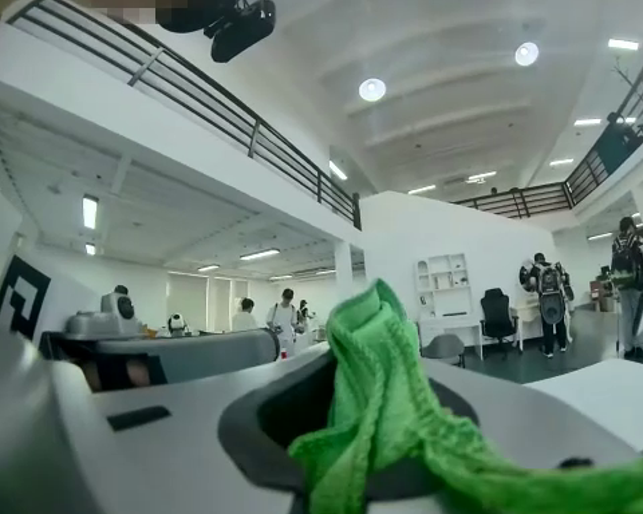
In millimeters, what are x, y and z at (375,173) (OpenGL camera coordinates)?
(1751, 2794, -6213)

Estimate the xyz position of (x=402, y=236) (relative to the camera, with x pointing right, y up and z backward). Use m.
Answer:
(1.622, 0.419, -3.826)

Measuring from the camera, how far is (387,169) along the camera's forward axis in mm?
6588

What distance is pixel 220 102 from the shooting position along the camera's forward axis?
80.58 inches

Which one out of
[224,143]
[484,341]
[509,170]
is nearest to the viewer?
[224,143]

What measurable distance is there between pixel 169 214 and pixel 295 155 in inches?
89.11

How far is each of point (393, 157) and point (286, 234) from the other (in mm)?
4708

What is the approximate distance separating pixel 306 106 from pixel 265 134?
1602mm

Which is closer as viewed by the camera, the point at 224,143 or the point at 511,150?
the point at 224,143

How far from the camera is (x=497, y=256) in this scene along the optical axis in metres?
2.804

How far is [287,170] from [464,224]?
10.924 feet

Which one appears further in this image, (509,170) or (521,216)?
(509,170)

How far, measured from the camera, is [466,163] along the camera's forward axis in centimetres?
568.0

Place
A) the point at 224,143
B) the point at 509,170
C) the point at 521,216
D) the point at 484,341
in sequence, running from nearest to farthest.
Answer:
the point at 224,143, the point at 484,341, the point at 521,216, the point at 509,170

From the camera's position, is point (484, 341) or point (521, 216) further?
point (521, 216)

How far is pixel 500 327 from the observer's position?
7.825ft

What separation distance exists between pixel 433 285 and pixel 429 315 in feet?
1.763

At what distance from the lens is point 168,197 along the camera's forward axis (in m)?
2.391

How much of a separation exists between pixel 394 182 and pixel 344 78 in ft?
14.745

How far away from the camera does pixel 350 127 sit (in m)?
4.944

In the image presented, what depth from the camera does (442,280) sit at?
125.53 inches

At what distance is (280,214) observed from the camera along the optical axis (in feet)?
8.349

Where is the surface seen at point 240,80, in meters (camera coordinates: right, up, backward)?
(-1.306, 2.598, -2.389)
